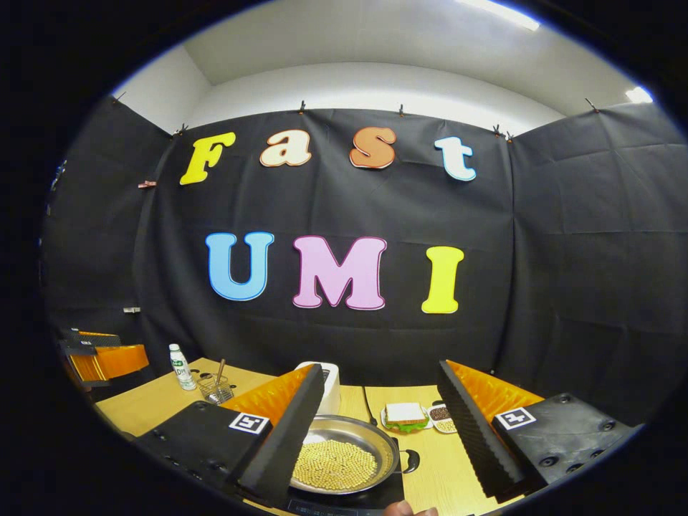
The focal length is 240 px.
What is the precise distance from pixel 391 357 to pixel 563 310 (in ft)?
2.558

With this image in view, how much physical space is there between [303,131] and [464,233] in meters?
0.972

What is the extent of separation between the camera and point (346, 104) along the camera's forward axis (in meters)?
1.089

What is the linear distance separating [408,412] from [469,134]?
1523 mm

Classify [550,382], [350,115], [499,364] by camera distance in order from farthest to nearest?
[350,115] > [499,364] > [550,382]

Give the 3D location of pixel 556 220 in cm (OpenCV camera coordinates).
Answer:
(92.8, -20.4, 67.8)

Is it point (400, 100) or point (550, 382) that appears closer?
point (550, 382)

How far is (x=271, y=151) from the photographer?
96.8 centimetres

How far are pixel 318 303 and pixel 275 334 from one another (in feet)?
0.826

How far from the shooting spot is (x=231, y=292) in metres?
0.901

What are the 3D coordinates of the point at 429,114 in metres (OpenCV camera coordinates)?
(0.488, -1.030, 1.095)

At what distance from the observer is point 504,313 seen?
2.821ft

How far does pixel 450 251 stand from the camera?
908 millimetres

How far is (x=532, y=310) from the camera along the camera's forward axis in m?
0.740

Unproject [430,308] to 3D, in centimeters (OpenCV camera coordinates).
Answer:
(35.3, 23.8, 88.2)

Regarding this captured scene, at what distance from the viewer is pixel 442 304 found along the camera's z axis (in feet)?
2.886

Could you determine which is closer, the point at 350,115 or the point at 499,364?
the point at 499,364

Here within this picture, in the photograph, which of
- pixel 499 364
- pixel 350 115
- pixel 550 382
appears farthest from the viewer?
pixel 350 115

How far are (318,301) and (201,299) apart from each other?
54.3 cm

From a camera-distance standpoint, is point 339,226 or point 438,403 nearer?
point 438,403

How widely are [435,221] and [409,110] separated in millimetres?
883

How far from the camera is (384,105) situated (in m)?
1.104

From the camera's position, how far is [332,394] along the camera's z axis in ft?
1.710
